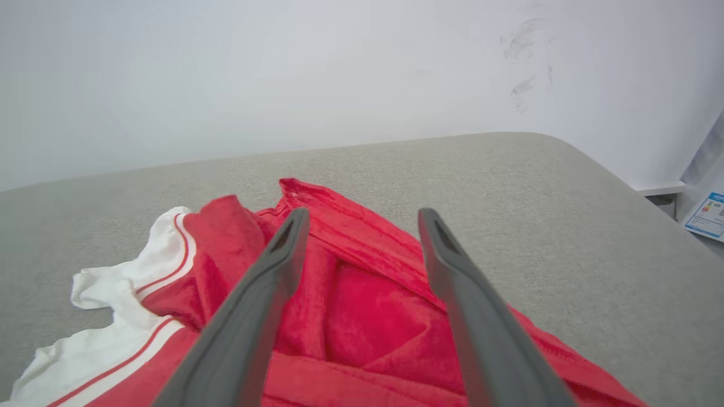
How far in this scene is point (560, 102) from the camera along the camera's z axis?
0.568 m

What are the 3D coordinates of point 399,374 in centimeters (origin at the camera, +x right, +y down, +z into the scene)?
(2.2, 9.8, 15.3)

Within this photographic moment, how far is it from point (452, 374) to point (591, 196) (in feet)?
0.871

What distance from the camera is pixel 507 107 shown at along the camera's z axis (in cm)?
57.4

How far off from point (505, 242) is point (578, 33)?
1.666 ft

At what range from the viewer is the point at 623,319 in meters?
0.184

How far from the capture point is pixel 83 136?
0.598 m

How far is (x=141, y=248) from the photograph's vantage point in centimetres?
28.1

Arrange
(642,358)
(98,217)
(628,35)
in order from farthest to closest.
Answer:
(628,35), (98,217), (642,358)

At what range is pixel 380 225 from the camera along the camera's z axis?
0.257 m

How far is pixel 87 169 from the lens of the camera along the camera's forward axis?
2.122 ft

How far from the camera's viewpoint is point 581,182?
31.6cm

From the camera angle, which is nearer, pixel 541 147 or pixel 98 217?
pixel 98 217

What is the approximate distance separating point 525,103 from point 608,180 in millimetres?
309

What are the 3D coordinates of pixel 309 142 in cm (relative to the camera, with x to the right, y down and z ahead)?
(-11.4, -12.8, 61.5)

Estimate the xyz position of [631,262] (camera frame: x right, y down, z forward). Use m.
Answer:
(0.228, 0.053, 0.221)

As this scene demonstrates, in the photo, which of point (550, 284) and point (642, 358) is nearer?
point (642, 358)

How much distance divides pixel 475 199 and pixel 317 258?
0.185 meters

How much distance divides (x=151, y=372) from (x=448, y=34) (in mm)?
597

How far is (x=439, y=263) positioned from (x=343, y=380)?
0.098 metres

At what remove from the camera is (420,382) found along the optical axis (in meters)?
0.151

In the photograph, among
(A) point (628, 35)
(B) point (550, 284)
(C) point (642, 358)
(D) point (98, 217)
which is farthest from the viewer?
(A) point (628, 35)

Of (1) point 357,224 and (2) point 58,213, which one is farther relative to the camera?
(2) point 58,213
